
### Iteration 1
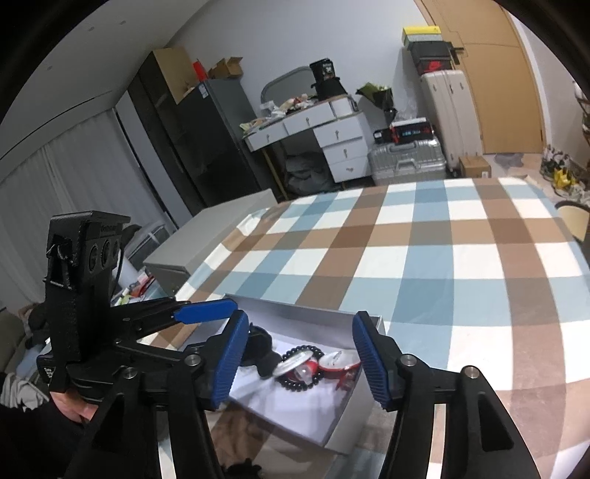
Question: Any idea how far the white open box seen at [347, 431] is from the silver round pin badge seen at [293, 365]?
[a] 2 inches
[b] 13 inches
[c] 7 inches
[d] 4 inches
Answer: d

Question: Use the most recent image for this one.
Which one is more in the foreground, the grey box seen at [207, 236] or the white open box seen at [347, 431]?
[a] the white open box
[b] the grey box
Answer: a

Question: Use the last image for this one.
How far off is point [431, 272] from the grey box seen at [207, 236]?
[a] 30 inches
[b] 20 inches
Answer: b


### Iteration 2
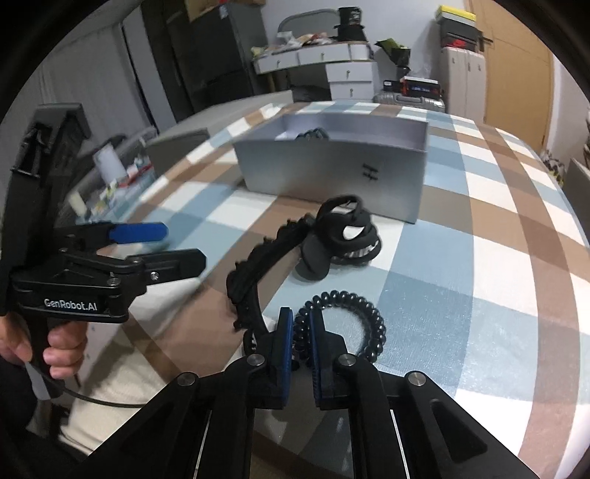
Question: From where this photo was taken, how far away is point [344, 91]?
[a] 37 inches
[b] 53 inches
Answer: b


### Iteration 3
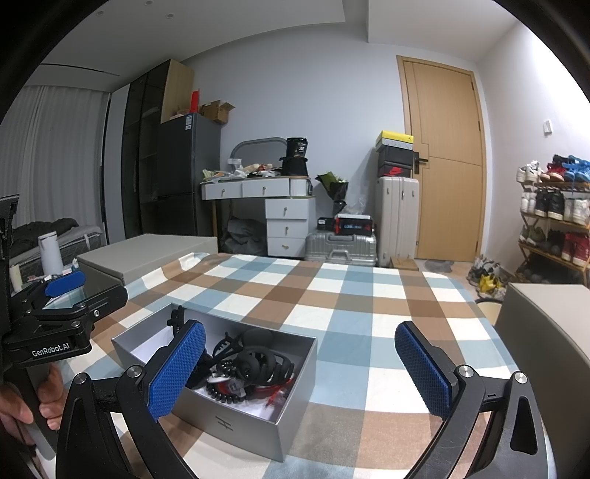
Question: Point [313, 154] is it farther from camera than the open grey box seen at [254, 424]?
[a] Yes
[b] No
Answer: a

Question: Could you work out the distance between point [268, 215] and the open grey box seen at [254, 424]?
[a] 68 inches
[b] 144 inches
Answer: a

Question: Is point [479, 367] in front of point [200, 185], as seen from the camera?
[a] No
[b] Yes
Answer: b

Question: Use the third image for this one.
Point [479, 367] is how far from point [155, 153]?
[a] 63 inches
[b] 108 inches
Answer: b

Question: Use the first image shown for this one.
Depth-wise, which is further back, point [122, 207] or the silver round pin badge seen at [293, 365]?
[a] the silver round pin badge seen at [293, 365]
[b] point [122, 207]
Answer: b

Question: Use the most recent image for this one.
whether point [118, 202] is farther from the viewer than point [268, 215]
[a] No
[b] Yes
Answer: b

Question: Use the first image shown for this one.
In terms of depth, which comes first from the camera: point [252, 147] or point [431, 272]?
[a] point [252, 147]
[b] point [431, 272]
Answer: b

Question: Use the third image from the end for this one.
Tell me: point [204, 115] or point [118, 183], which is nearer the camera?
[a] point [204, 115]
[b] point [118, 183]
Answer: a

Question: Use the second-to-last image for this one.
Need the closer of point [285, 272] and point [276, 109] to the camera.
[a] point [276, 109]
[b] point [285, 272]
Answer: b

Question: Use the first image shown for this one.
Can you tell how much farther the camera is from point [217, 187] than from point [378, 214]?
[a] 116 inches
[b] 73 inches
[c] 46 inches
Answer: b

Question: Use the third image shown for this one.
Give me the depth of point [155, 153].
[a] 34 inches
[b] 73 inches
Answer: b

